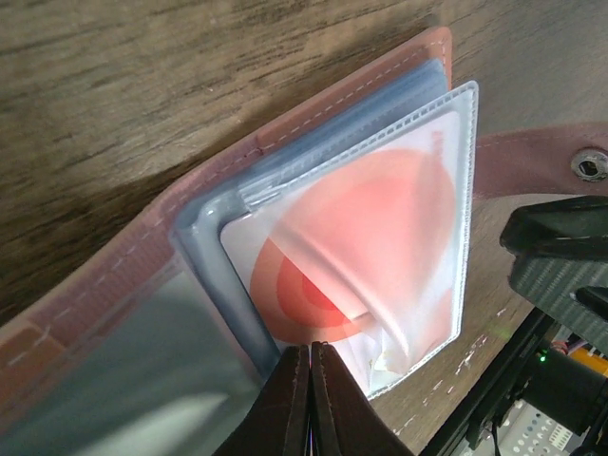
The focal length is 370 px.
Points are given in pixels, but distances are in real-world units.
Q1. I want to know how far the spot at column 416, row 285 is from the spot at column 423, row 200.
A1. approximately 2.6 cm

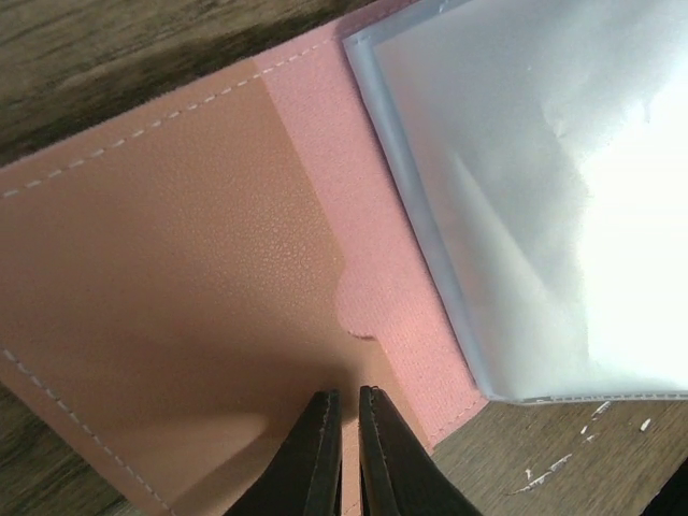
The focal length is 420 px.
Q2. I want to know how far the spot at column 647, row 403 is from the spot at column 101, row 434.
A2. approximately 19.5 cm

